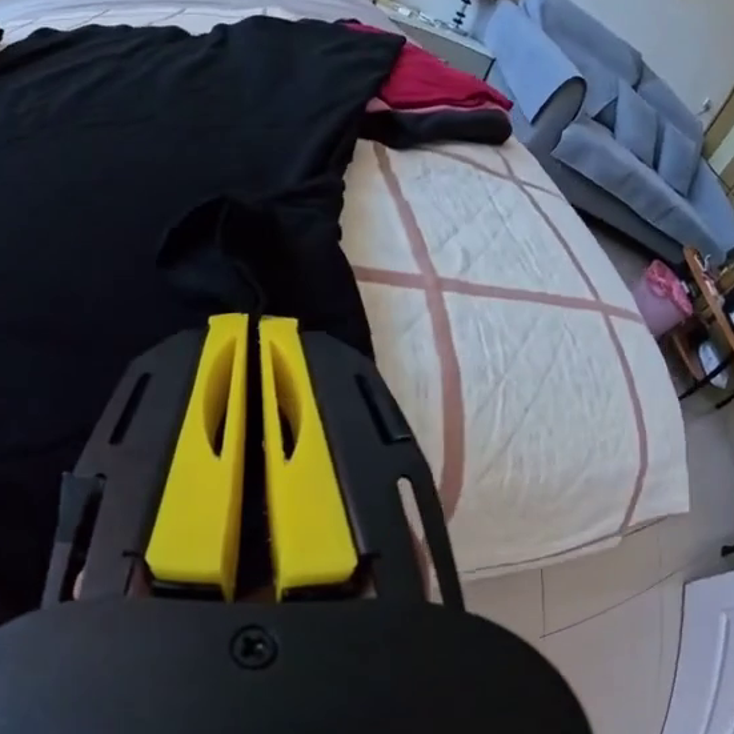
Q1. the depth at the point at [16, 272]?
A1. 15.5 cm

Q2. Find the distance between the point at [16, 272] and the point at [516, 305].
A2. 35.2 cm

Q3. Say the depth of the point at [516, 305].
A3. 28.2 cm

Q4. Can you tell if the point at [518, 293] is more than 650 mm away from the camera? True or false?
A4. false

